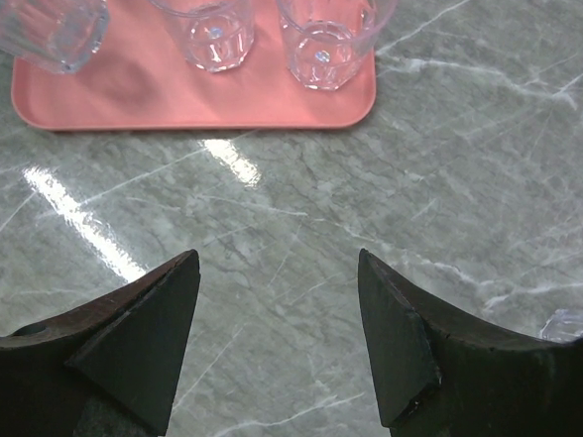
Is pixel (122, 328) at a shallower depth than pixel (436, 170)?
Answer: Yes
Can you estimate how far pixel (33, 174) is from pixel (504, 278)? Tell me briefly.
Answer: Pixel (504, 278) and pixel (33, 174) sit about 0.407 m from each other.
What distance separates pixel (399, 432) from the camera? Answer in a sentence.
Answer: From the viewpoint of this photo, pixel (399, 432) is 0.095 m away.
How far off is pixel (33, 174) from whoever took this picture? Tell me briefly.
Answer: The range from the camera to pixel (33, 174) is 0.326 m.
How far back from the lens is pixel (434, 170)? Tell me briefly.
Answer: Looking through the camera, pixel (434, 170) is about 0.336 m away.
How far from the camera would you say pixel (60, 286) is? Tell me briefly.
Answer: The camera depth at pixel (60, 286) is 0.315 m.
